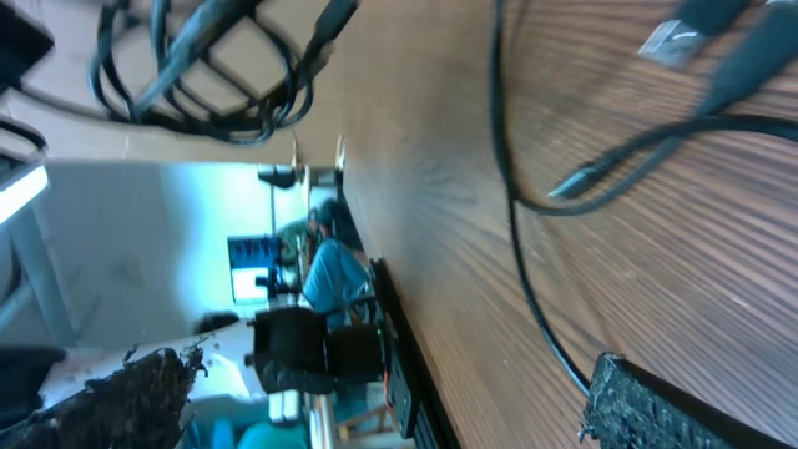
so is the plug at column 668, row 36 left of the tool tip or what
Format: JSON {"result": false}
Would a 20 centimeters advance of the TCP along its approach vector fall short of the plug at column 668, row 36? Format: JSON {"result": false}
